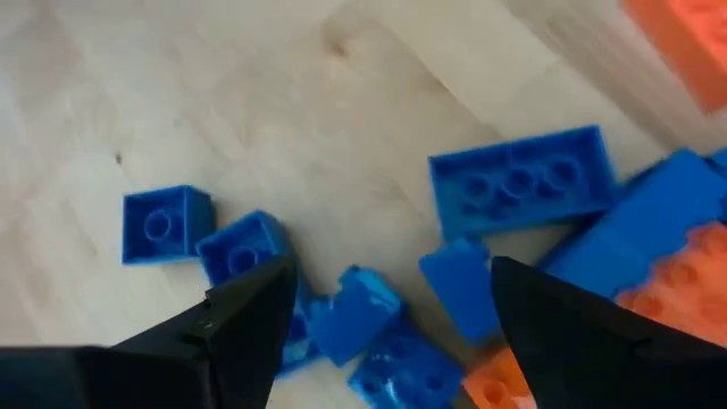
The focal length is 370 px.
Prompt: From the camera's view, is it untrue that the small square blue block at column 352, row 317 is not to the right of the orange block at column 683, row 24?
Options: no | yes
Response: no

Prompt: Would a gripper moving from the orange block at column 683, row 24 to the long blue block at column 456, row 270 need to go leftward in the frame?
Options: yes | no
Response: yes

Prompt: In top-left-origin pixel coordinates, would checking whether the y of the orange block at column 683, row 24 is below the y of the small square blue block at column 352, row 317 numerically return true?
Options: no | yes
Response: yes

